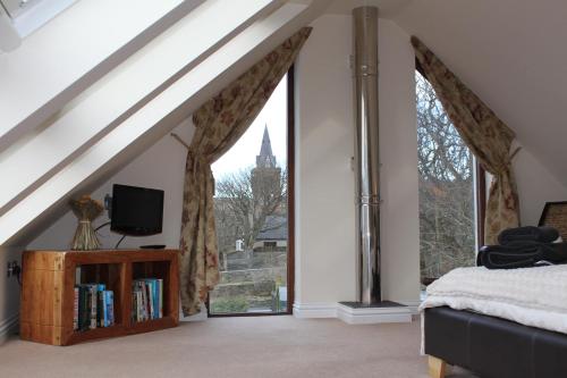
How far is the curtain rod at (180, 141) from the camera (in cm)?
471.5
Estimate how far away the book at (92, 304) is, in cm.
375.6
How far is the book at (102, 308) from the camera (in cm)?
380.9
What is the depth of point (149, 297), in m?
4.133
